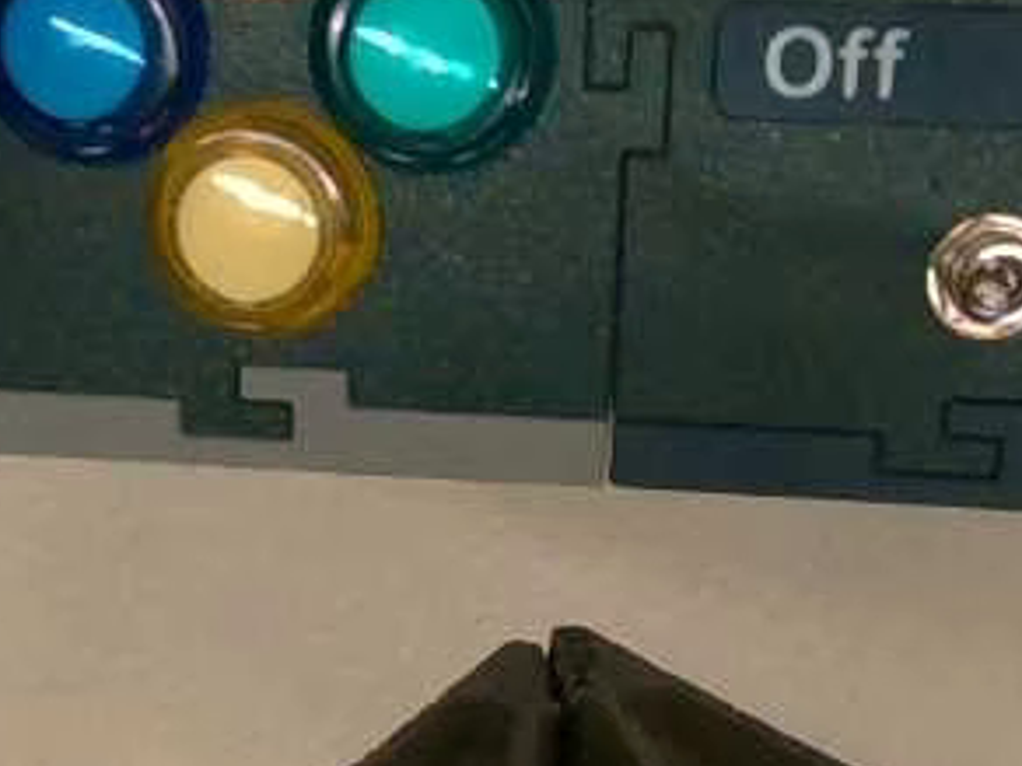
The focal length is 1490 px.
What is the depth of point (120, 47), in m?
0.197
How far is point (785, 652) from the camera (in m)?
0.308
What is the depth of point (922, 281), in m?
0.200
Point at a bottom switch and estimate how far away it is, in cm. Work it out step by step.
Position in the image: (988, 278)
Edges: (992, 215), (992, 341)
Apparent size = 341 − 215 = 126 px
Real size ≈ 1.7 cm
Depth = focal length × real size ÷ apparent size = 1490 × 1.7 ÷ 126 = 20.1 cm
